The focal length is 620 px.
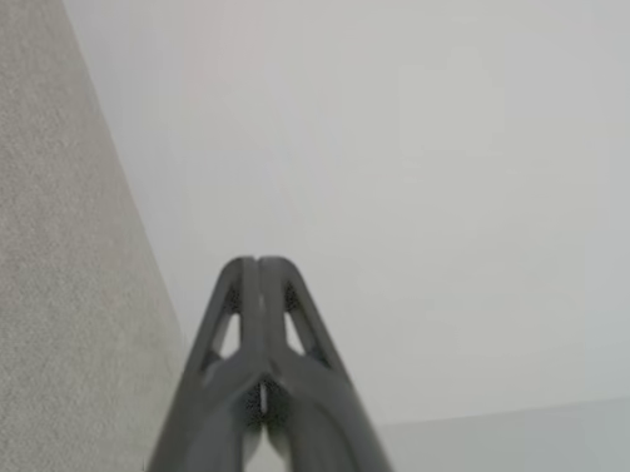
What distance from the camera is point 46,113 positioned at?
317 mm

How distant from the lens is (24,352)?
0.861ft

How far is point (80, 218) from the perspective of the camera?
1.109ft

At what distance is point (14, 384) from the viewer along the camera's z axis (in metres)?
0.252

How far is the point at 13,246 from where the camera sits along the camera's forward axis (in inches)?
10.41

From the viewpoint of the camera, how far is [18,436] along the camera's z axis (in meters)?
0.253

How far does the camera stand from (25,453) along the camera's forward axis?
0.837 feet

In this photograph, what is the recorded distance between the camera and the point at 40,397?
0.888ft
